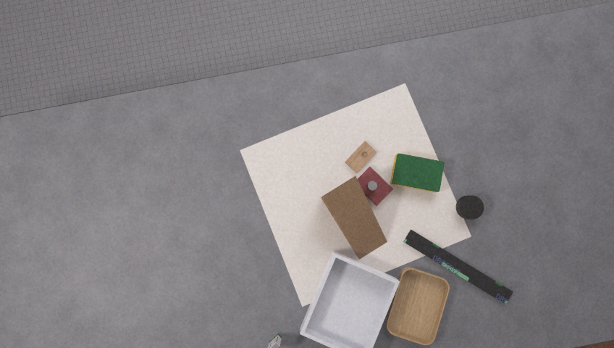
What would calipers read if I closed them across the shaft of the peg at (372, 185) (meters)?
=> ~0.019 metres
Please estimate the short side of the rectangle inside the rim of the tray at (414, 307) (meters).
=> ~0.098 metres
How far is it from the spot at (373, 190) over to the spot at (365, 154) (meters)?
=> ~0.085 metres
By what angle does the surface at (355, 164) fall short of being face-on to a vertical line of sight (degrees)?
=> ~1 degree
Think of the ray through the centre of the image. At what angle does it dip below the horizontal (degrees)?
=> ~86 degrees
